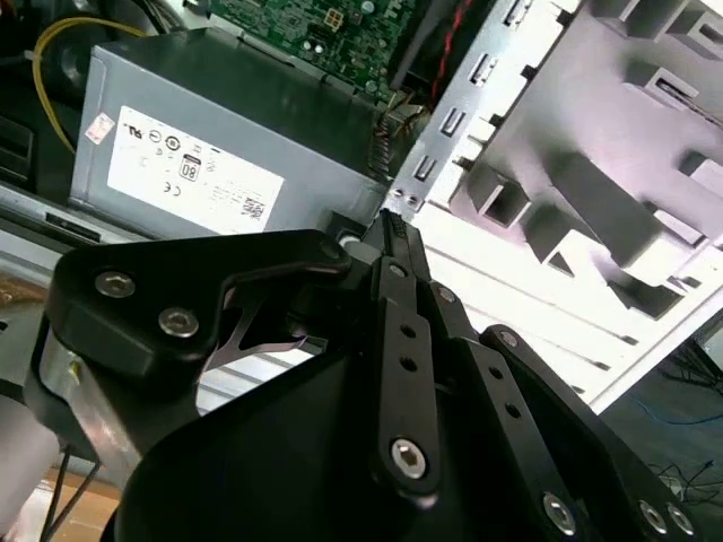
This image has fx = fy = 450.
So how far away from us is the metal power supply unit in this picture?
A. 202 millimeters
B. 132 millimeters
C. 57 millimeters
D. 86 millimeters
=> A.
